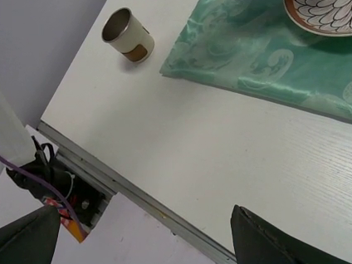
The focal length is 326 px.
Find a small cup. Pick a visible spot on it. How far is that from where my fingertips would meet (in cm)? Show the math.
Where the fingertips would meet: pixel (145, 211), depth ≈ 14.9 cm
Small cup: pixel (128, 35), depth ≈ 61.6 cm
Forward = object depth − fingertip depth = 61.6 − 14.9 = 46.7 cm
Right of the fingertips ≈ -5.2 cm
Down from the fingertips ≈ -28.3 cm
Distance = √(forward² + right² + down²) = √(46.7² + (-5.2)² + (-28.3)²) = 54.9 cm
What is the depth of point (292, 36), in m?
0.475
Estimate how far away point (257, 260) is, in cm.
11.1
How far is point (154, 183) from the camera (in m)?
0.557
